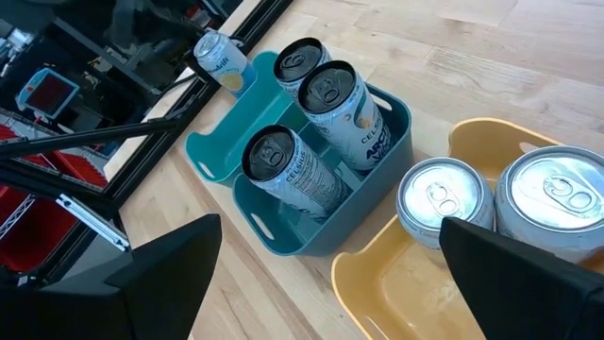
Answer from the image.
Measure how far the surface at column 124, row 63 and the surface at column 125, row 66 are from each other.
1.0 inches

Q: distance between the surface at column 370, row 114 and the surface at column 364, row 25?
12.3 inches

Estimate the distance that separates the surface at column 321, row 235 and the surface at column 227, row 98.
16.4 inches

Work out how far the surface at column 138, row 317 is from the camera's viewpoint.
2.5 inches

Okay, the surface at column 321, row 235 versus the surface at column 124, row 63: which one's closer to the camera?
the surface at column 321, row 235

What distance separates the surface at column 125, row 66 from the camera?
100.2 inches

